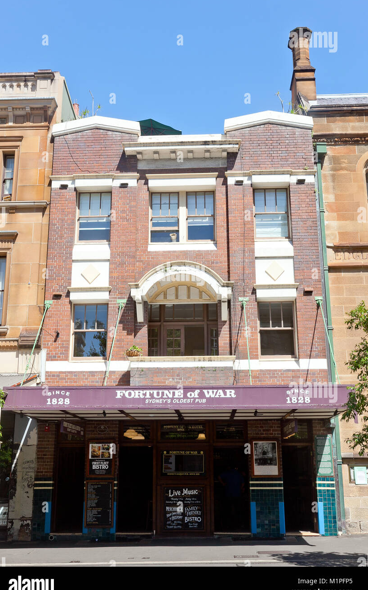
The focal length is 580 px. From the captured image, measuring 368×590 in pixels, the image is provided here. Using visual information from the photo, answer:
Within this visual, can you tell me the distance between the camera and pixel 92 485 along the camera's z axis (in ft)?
52.5

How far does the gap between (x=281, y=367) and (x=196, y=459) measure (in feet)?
11.8

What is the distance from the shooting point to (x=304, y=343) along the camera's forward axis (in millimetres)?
16302

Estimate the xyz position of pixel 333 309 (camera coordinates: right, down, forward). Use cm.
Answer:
(448, 44, 1729)

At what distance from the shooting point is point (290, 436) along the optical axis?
53.5ft

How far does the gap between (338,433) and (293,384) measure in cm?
200

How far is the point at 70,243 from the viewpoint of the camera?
1750cm

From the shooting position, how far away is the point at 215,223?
17.6 meters

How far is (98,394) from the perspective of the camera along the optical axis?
13.6m

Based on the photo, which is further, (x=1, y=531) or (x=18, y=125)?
(x=18, y=125)

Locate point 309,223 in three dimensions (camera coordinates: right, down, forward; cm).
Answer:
(378, -215, 1730)

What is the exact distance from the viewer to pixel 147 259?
1723 centimetres

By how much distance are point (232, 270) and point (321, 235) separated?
3017 millimetres

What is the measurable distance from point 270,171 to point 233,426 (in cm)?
770

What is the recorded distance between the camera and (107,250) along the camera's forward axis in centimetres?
1747

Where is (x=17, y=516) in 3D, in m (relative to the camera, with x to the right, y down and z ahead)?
(-4.58, 6.10, 15.82)

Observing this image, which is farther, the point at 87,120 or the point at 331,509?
the point at 87,120

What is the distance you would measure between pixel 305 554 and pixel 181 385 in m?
5.34

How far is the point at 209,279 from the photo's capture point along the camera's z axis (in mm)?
16551

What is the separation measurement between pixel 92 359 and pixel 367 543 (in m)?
8.66
